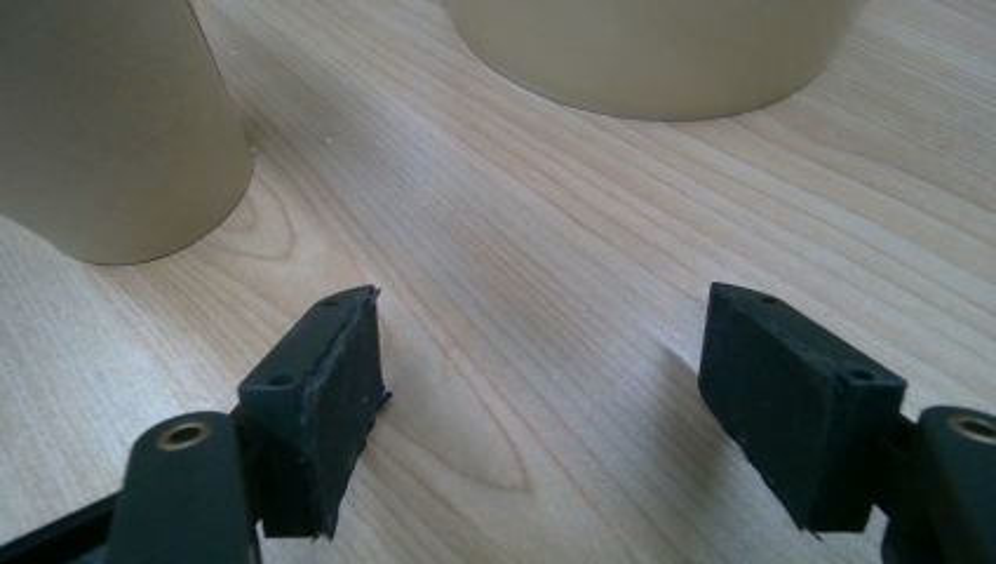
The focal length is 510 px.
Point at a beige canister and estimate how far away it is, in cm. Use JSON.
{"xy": [651, 59], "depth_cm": 12.9}
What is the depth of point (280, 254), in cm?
12.2
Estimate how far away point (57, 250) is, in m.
0.12
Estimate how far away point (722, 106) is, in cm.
14.2
